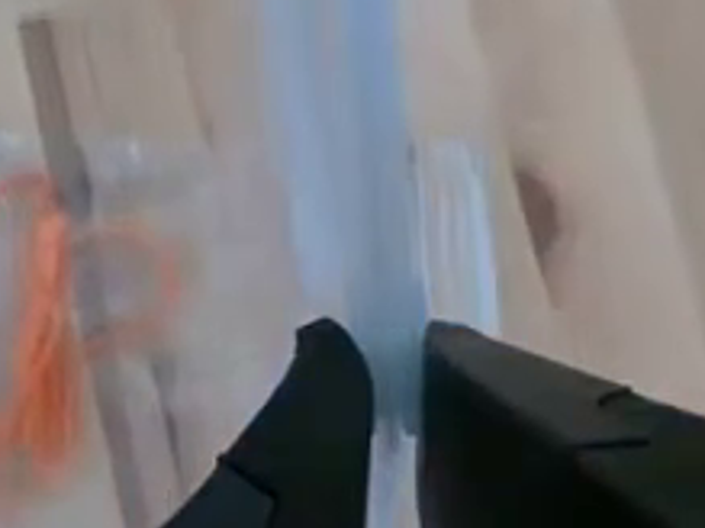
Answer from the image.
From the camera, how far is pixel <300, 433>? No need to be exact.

3 inches

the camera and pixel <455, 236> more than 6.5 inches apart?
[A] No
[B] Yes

[B]

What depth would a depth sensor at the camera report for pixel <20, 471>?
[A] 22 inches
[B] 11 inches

[B]

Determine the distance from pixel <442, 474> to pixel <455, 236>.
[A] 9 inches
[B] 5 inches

[A]

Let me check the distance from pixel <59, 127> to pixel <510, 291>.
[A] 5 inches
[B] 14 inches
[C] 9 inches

[A]

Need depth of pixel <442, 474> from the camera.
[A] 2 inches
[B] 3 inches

[B]

